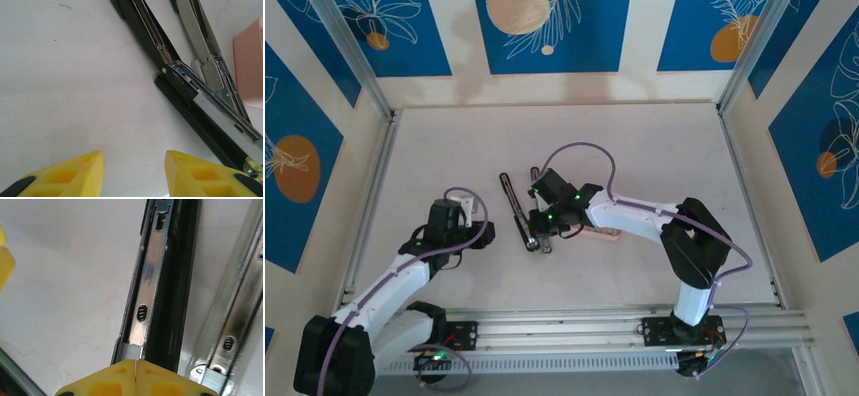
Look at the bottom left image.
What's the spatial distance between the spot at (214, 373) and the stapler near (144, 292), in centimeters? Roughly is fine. 7 cm
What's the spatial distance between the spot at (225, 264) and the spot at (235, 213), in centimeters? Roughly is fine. 3 cm
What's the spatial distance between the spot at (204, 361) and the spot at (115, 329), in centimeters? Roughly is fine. 8 cm
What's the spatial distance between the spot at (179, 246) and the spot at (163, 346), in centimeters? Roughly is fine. 6 cm
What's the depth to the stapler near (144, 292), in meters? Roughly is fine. 0.12 m
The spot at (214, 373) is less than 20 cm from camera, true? yes
